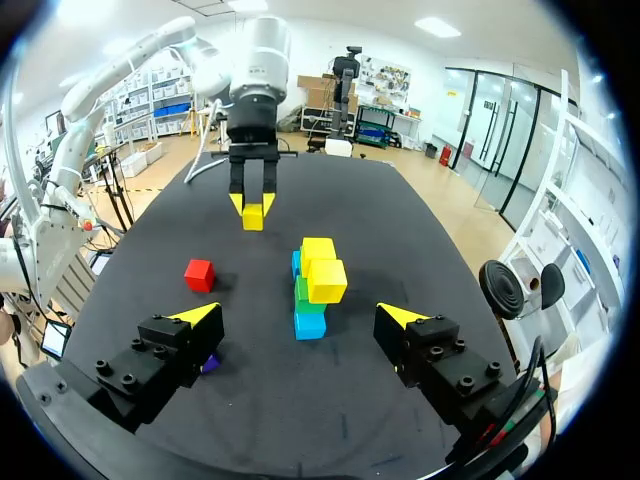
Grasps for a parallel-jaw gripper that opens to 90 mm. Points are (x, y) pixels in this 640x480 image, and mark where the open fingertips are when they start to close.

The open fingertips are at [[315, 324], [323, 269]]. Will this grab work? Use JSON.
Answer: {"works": false, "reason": "finger_hits_object"}

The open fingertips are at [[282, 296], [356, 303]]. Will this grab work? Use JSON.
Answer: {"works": true}

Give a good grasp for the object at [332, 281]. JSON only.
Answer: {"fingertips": [[294, 253], [328, 317]]}

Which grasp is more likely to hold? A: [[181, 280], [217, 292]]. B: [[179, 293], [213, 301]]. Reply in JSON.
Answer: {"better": "A", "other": "misses"}

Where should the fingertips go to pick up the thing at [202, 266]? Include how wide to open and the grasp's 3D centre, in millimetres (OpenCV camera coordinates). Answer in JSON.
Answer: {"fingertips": [[183, 276], [222, 281]], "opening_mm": 60, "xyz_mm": [-139, 62, 255]}

